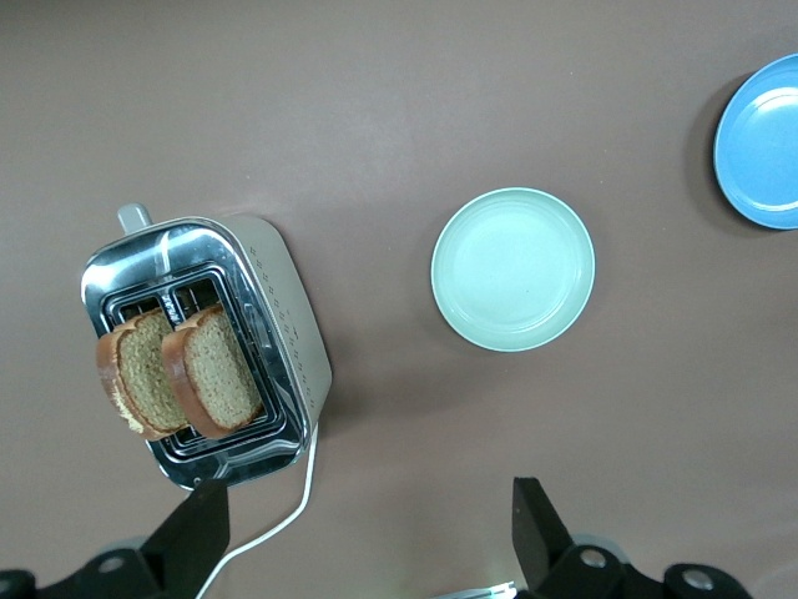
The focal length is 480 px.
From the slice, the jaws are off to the right as seen in the photo.
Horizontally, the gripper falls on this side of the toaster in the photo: right
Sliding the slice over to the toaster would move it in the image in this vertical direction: up.
